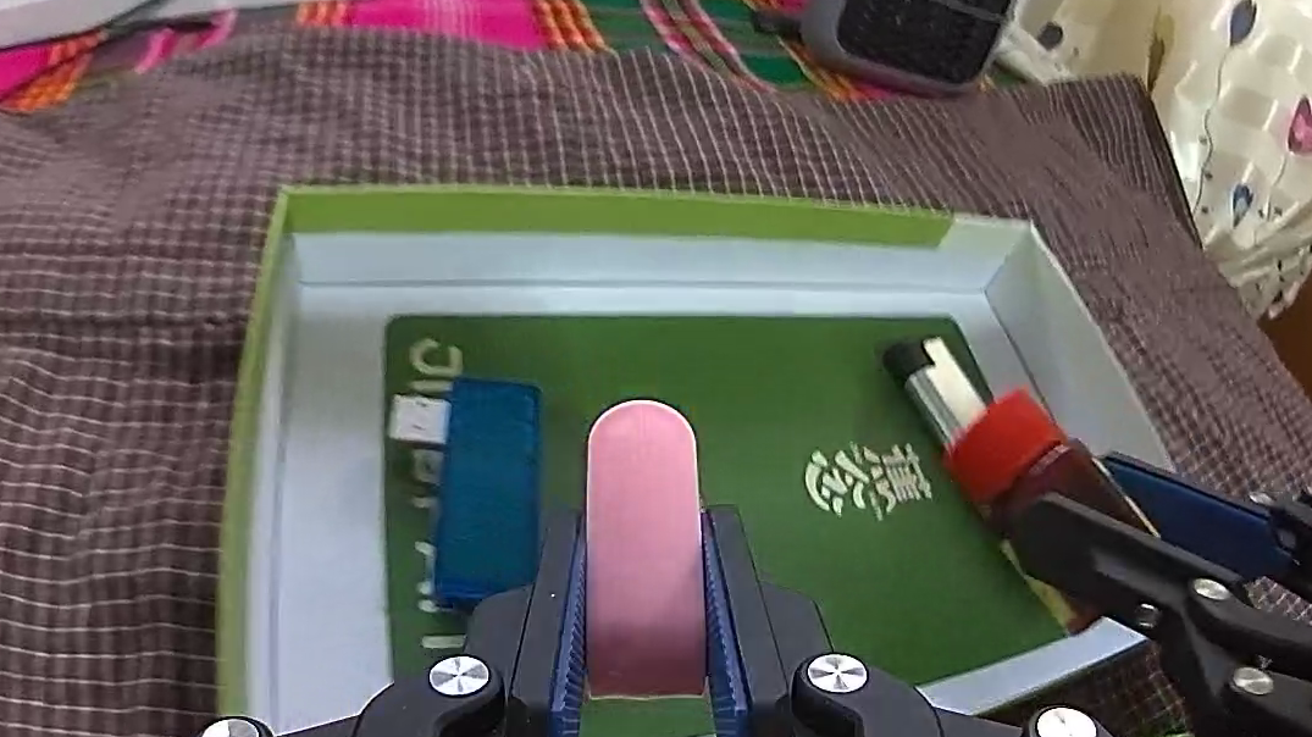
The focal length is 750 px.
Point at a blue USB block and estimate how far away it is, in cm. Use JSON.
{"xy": [486, 521], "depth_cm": 14.9}
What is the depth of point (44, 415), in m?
0.154
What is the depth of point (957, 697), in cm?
15.9
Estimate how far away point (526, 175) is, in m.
0.256
